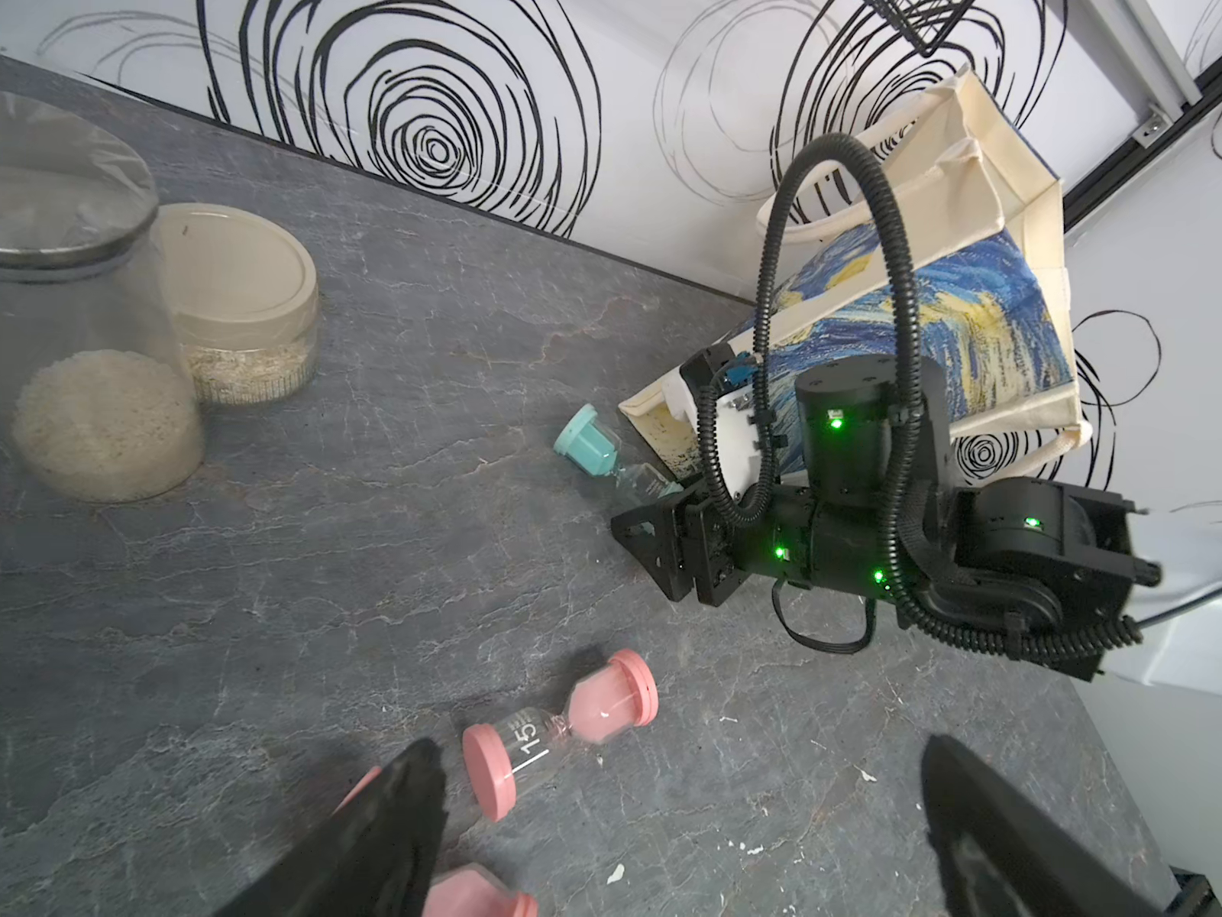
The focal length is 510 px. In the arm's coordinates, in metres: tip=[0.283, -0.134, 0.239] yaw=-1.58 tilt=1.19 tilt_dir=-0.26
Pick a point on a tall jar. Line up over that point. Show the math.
Tall jar: at (108, 450)
Spot straight below the gripper: (434, 833)
Gap right in the picture ≈ -0.183 m
Gap up in the picture ≈ 0.127 m
Picture right, in the arm's axes = (cos(yaw), sin(yaw)) = (cos(-1.58), sin(-1.58)) = (-0.009, -1.000)
Picture up, in the arm's axes = (-sin(yaw), cos(yaw)) = (1.000, -0.009)
Move = gap right × picture right + gap up × picture up = -0.183 × (-0.009, -1.000) + 0.127 × (1.000, -0.009) = (0.129, 0.182) m
Target = tip + move = (0.283, -0.134) + (0.129, 0.182) = (0.412, 0.048) m
Distance to move = √(0.129² + 0.182²) = 0.223 m
Lined up already (within 0.02 m)? 0.223 ≥ 0.02, so no
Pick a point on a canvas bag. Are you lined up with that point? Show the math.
Canvas bag: at (978, 196)
Spot straight below the gripper: (434, 833)
Gap right in the picture ≈ 0.164 m
Gap up in the picture ≈ 0.270 m
Picture right, in the arm's axes = (cos(yaw), sin(yaw)) = (cos(-1.58), sin(-1.58)) = (-0.009, -1.000)
Picture up, in the arm's axes = (-sin(yaw), cos(yaw)) = (1.000, -0.009)
Move = gap right × picture right + gap up × picture up = 0.164 × (-0.009, -1.000) + 0.270 × (1.000, -0.009) = (0.269, -0.166) m
Target = tip + move = (0.283, -0.134) + (0.269, -0.166) = (0.552, -0.300) m
Distance to move = √(0.269² + (-0.166)²) = 0.316 m
Lined up (within 0.02 m)? 0.316 ≥ 0.02, so no
